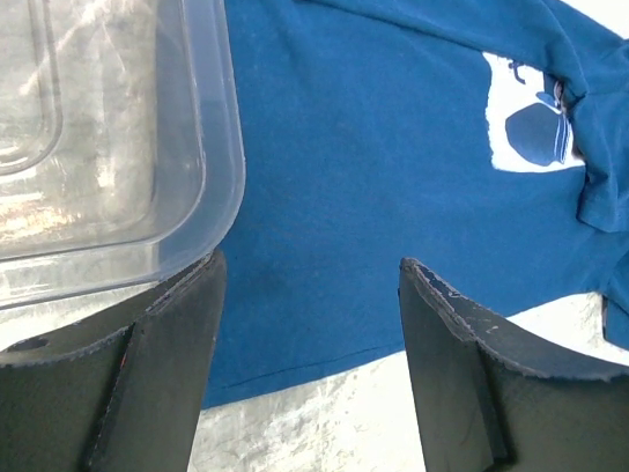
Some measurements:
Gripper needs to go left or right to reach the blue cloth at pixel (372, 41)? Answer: Right
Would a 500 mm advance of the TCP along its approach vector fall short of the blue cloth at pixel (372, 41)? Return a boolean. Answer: False
